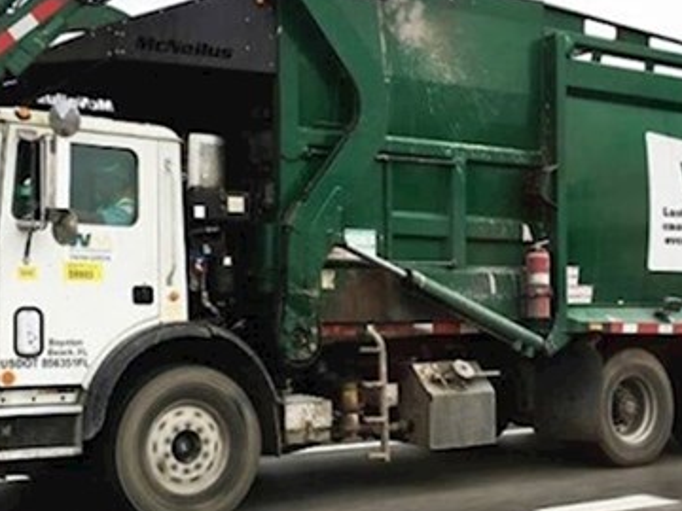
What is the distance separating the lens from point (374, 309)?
829cm

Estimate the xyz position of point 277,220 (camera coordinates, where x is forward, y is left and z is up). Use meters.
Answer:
(7.75, 0.43, 0.24)

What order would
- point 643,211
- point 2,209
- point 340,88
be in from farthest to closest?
point 643,211
point 340,88
point 2,209

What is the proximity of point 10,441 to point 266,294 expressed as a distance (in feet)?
6.75

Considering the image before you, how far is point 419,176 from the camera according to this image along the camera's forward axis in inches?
335

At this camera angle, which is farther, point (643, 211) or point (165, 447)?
point (643, 211)

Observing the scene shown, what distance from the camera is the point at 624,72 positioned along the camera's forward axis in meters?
9.79

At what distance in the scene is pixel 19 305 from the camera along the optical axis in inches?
260

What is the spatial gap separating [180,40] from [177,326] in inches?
73.8

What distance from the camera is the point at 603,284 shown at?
9638 millimetres

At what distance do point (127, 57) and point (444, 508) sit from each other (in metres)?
3.67

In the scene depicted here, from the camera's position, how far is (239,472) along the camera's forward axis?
7231 mm

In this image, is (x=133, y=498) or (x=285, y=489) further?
(x=285, y=489)

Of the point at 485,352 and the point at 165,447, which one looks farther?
the point at 485,352

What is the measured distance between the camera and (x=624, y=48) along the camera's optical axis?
9.84 meters

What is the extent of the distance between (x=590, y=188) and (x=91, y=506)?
4725 mm

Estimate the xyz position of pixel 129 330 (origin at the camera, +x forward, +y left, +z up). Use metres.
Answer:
(6.97, 1.29, -0.46)

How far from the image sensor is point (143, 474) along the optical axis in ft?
22.5

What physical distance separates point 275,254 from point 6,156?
76.2 inches

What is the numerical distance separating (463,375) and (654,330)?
2083 mm

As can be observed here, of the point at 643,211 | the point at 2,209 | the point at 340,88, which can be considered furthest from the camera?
the point at 643,211

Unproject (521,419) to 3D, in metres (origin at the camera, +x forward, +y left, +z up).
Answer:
(9.52, -1.49, -1.35)

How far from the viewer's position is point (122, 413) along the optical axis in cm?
688
